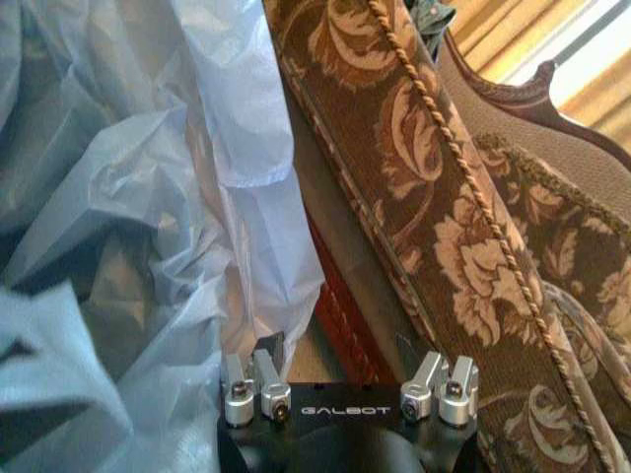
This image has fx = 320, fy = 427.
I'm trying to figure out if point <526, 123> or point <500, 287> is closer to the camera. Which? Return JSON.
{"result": "point <500, 287>"}
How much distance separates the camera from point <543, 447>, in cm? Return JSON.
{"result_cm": 54.6}
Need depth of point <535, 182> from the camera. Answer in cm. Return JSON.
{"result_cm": 108.6}
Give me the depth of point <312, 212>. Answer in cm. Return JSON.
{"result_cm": 65.4}
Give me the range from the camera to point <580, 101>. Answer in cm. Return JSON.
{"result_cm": 176.1}
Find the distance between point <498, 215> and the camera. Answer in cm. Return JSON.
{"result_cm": 54.0}
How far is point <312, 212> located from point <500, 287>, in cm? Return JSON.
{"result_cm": 35.4}
